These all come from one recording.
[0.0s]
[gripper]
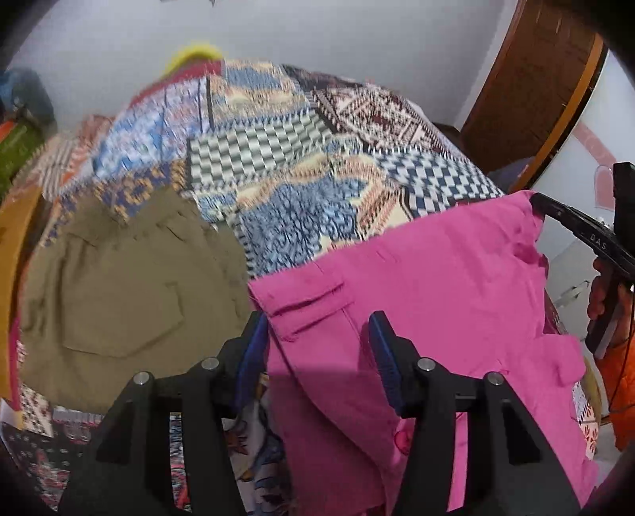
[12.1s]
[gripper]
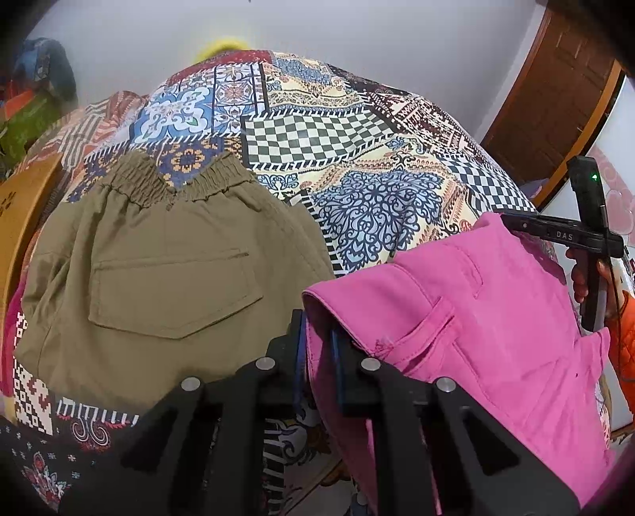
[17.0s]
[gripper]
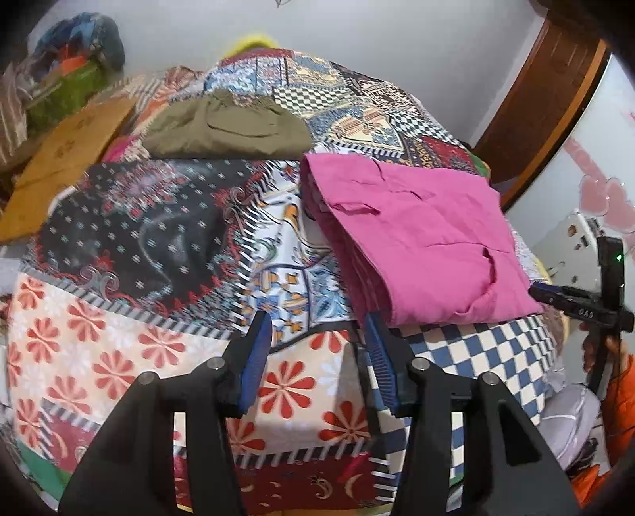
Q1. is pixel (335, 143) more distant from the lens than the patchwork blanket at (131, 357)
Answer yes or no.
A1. Yes.

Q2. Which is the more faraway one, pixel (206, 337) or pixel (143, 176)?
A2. Pixel (143, 176).

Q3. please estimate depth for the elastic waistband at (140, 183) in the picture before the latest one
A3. 158 millimeters.

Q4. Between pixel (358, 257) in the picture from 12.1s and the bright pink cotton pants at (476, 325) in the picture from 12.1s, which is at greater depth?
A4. Pixel (358, 257) in the picture from 12.1s.

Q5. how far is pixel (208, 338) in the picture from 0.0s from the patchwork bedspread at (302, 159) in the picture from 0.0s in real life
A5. 229 millimeters.

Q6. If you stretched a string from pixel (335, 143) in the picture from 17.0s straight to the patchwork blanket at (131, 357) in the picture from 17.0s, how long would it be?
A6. 354 millimeters.

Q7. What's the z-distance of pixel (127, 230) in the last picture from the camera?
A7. 165 millimeters.

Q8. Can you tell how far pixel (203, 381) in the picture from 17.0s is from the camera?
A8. 64 millimeters.

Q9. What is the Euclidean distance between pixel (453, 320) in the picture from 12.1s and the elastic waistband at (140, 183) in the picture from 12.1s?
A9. 240 millimeters.

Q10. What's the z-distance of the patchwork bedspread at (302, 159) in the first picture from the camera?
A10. 285 millimeters.

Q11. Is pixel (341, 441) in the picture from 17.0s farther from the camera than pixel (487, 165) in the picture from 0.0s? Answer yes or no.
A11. No.

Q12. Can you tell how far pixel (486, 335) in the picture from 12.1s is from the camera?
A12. 102 millimeters.

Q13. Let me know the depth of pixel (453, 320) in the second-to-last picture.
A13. 102 millimeters.

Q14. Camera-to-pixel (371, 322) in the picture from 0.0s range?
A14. 108 millimeters.

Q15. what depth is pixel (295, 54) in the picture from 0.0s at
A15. 955 millimeters.

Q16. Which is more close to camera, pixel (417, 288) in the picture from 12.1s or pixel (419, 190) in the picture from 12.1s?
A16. Pixel (417, 288) in the picture from 12.1s.

